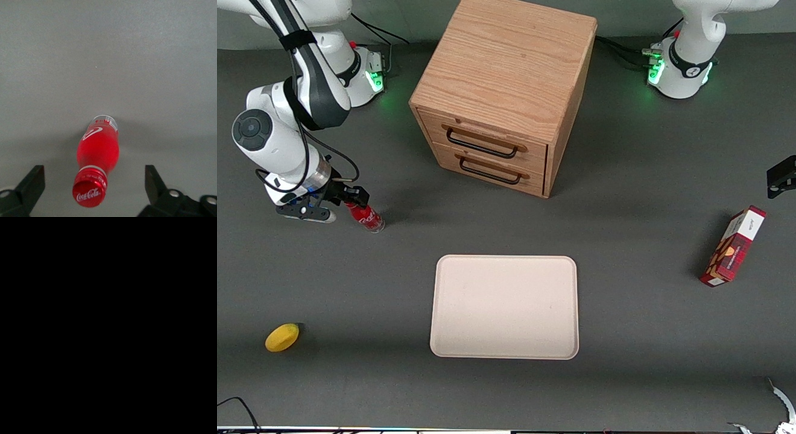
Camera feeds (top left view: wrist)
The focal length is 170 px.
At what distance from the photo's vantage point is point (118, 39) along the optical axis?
0.287 meters

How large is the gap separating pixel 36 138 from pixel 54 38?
180mm

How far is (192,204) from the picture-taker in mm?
95

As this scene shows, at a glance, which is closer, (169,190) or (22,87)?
(169,190)

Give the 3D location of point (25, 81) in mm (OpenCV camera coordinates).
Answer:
(-145, -48, 301)

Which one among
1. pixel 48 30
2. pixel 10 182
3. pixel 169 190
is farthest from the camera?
pixel 10 182

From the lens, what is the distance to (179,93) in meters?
0.299

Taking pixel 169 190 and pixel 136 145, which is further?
pixel 136 145

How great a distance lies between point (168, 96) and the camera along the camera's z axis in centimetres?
30.1

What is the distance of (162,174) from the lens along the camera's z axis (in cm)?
32.3

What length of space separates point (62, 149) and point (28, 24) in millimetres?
227

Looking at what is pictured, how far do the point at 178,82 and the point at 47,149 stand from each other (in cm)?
26.1

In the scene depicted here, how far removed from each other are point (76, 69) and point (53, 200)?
0.257m

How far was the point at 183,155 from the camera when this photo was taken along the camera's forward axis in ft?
1.039

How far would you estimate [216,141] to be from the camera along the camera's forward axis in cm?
31.2

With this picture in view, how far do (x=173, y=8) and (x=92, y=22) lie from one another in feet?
0.430

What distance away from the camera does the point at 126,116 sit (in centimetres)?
30.7

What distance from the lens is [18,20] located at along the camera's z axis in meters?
0.289

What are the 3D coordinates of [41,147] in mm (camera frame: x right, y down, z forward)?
(-124, 72, 318)

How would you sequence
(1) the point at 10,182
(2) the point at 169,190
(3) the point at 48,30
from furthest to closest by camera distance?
(1) the point at 10,182 > (3) the point at 48,30 > (2) the point at 169,190

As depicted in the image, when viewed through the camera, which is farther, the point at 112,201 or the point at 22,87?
the point at 112,201

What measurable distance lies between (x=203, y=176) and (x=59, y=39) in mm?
354

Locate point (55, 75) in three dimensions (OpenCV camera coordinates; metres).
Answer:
(-0.091, -0.057, 0.298)
